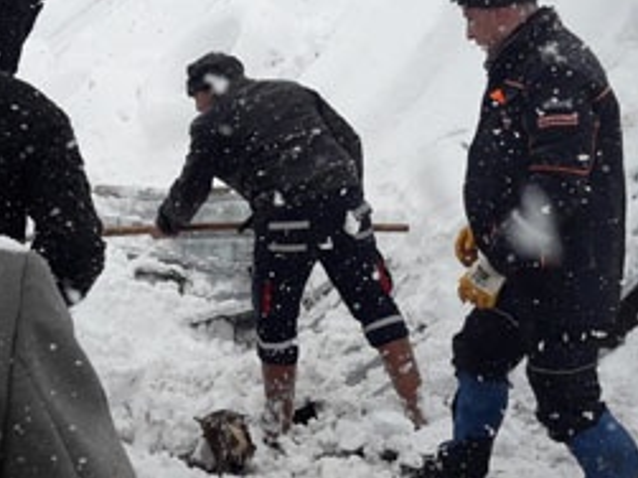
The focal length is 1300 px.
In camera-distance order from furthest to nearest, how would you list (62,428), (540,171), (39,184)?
(540,171) > (39,184) > (62,428)

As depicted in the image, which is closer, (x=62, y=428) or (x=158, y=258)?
(x=62, y=428)

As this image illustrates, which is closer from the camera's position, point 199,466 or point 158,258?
point 199,466

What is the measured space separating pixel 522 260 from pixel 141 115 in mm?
6560

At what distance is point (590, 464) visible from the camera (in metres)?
4.24

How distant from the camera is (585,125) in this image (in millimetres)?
4192

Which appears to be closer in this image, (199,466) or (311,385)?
(199,466)

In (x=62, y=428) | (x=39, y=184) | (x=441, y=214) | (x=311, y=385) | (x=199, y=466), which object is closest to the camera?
(x=62, y=428)

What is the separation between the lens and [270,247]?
5.39 m

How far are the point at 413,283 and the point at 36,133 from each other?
363cm

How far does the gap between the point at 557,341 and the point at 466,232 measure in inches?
28.4

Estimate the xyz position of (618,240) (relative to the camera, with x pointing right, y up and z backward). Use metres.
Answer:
(1.01, 0.00, -4.35)

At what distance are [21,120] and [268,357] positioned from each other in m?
2.27

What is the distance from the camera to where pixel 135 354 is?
6.07 m

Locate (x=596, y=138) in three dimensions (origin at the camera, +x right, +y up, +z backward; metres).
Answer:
(0.91, 0.33, -4.26)

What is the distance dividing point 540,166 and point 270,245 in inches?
60.2

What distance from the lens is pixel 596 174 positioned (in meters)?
4.31

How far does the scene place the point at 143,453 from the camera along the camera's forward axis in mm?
4792

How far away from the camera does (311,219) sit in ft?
17.5

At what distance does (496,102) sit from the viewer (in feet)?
14.5

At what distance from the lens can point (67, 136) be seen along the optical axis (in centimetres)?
342

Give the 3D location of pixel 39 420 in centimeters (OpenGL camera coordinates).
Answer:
(-30, -20, -141)

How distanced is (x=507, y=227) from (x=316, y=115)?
1.44 m
